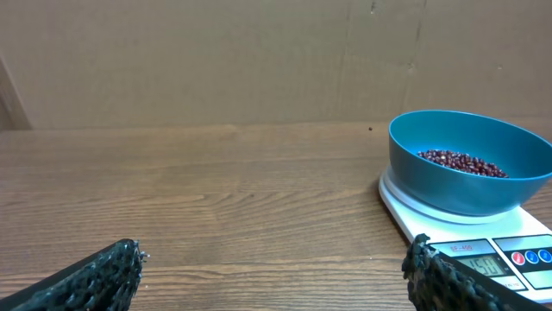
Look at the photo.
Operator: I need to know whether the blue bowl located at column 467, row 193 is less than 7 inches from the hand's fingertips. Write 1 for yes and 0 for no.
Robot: 0
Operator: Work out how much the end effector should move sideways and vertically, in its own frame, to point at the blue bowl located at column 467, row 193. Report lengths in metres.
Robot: Right by 0.186 metres and down by 0.081 metres
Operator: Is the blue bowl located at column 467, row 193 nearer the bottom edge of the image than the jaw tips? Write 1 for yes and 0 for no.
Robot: 0
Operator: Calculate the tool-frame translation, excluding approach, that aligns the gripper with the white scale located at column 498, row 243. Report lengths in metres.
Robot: Right by 0.233 metres and down by 0.138 metres
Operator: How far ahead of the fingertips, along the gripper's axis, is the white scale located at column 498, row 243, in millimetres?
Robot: About 151 millimetres
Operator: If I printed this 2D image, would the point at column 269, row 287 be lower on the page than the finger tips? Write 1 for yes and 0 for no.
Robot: 1
